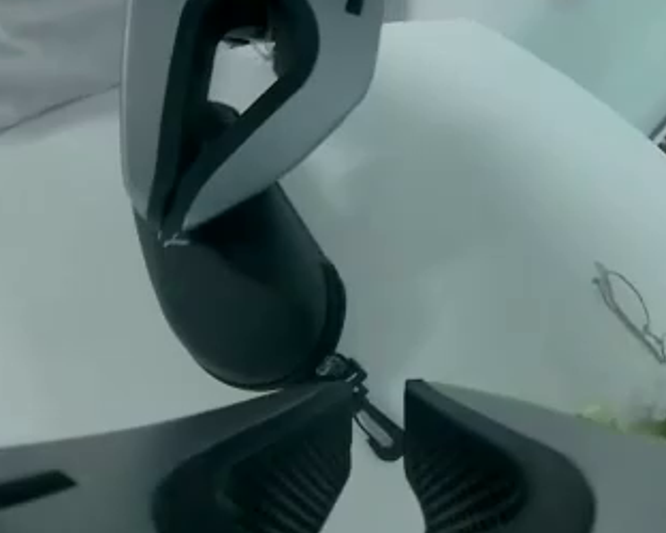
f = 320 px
### the depth at point x=171, y=163? A rough figure will do. Reply in plain English.
The camera is separated from point x=171, y=163 by 116 mm.

### What distance is point x=146, y=354 from the camera at? A rough figure will do. Reply in plain English.
Measured from the camera, point x=146, y=354 is 159 mm away.

### Depth estimate for point x=590, y=369, please. A rough figure will do. Reply in plain English.
The range from the camera to point x=590, y=369 is 183 mm.

### Camera distance of point x=400, y=297? A rough figure will do. Reply in plain English.
The camera is separated from point x=400, y=297 by 195 mm.

### Given point x=585, y=291 and point x=88, y=322, return the one farther from the camera. Reply in plain English.
Between point x=585, y=291 and point x=88, y=322, the object deeper in the scene is point x=585, y=291.

### distance from camera to point x=208, y=148? A rough figure will do. Reply in plain English.
From where the picture was taken, point x=208, y=148 is about 118 mm away.

### How distant is point x=146, y=354 from point x=585, y=291? A rough figure will do. Reply in plain English.
The Euclidean distance from point x=585, y=291 to point x=146, y=354 measures 303 mm.

### How far is point x=171, y=163 from point x=88, y=322? A rough figure will do. Reply in plain English.
Measured point to point, point x=171, y=163 and point x=88, y=322 are 110 mm apart.

